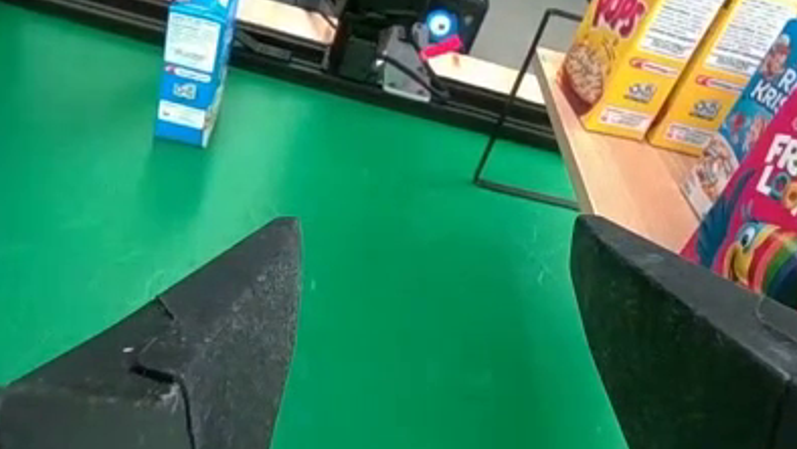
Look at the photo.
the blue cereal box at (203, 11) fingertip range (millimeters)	414
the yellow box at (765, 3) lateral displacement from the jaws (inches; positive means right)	+8.4
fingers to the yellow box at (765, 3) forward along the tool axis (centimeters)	30.0
